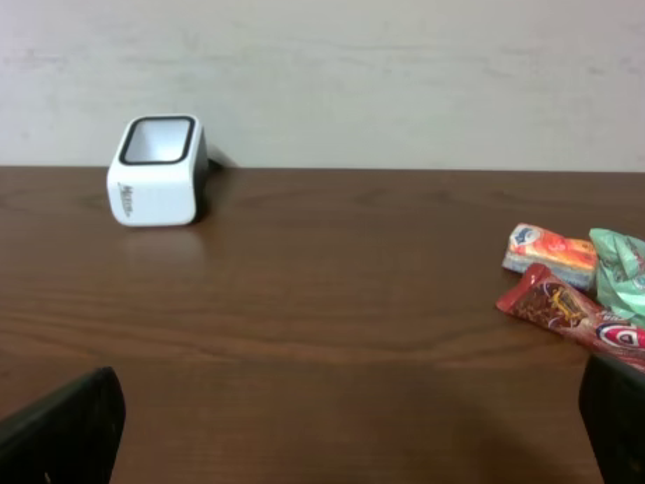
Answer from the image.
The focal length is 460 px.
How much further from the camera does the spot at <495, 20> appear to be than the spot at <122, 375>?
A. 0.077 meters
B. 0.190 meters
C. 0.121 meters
B

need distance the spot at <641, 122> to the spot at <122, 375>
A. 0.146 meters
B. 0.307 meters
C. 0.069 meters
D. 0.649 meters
D

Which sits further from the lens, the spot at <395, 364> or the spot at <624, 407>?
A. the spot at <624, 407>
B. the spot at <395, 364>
B

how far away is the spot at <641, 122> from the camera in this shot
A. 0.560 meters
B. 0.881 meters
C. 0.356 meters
A

